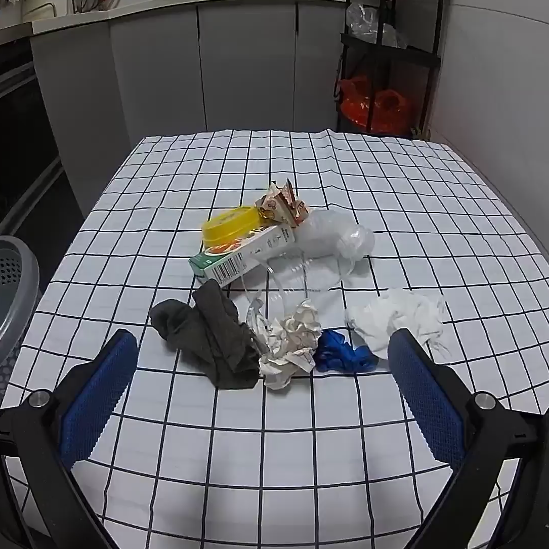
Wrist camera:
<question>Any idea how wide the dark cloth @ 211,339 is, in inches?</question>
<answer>about 3.5 in</answer>
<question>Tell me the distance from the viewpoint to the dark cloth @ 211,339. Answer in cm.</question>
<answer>about 23.7 cm</answer>
